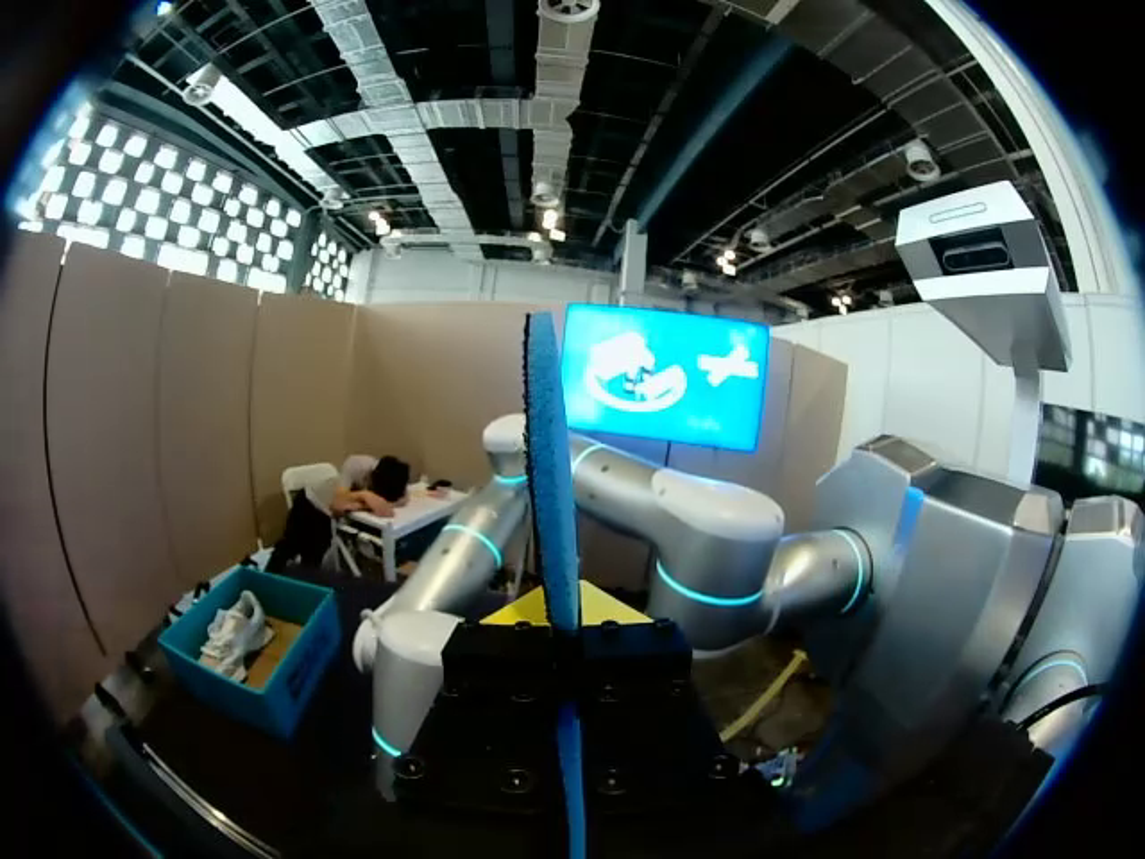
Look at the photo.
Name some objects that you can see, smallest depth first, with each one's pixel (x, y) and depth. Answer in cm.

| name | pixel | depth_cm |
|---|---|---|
| large display screen | [696, 380] | 178.4 |
| white table | [421, 510] | 178.4 |
| white chair | [319, 482] | 198.6 |

